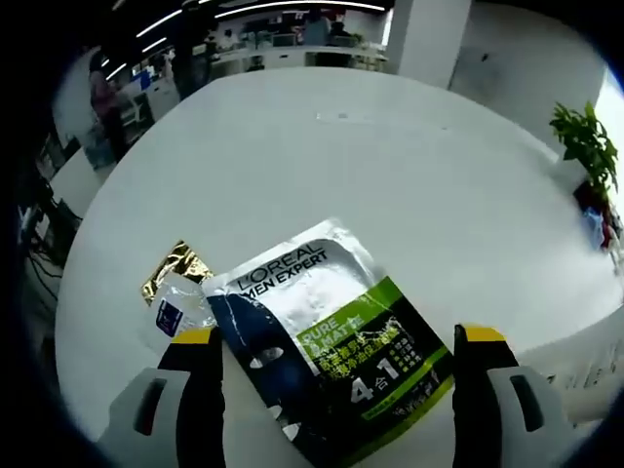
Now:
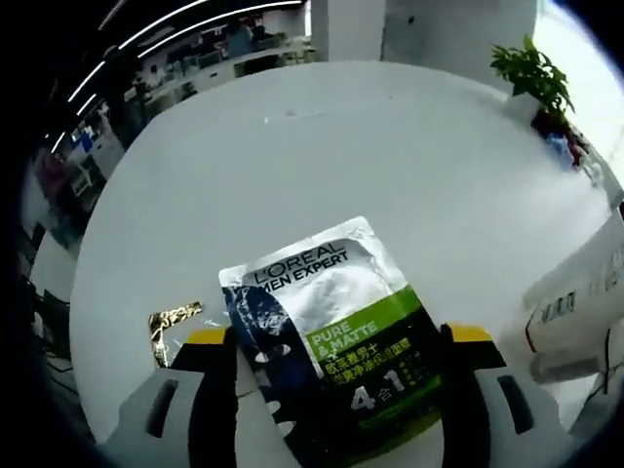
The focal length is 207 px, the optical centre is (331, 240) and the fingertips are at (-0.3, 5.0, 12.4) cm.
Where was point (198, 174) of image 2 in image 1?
[238, 148]
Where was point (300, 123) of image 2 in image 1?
[349, 127]
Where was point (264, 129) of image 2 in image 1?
[313, 123]
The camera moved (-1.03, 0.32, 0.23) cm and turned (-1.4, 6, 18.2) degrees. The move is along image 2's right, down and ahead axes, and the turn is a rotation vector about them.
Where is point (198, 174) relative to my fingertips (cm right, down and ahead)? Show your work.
Match in image 1: (238, 148)
Lens distortion: too large to triangulate
Depth by eye: about 20.5 cm
Right of the camera: about -16.4 cm
Down from the camera: about -8.1 cm
Offset = (right, down, depth) - fingertips = (-16.4, -8.1, 20.5) - (-0.3, 5.0, 12.4) = (-16.1, -13.1, 8.1) cm
Between the fingers? no
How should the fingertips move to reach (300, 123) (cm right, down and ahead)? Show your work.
Match in image 1: (349, 127)
Lens distortion: too large to triangulate
Depth by eye: about 25.6 cm
Right of the camera: about -4.4 cm
Down from the camera: about -16.5 cm
Offset = (right, down, depth) - fingertips = (-4.4, -16.5, 25.6) - (-0.3, 5.0, 12.4) = (-4.1, -21.5, 13.2) cm
Between the fingers? no
